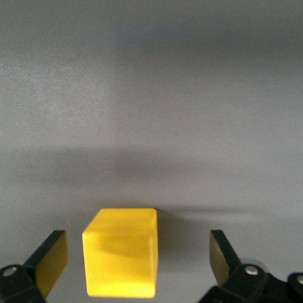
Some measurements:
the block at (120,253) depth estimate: 6.5 inches
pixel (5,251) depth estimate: 9.0 inches
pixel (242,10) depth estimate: 7.6 inches
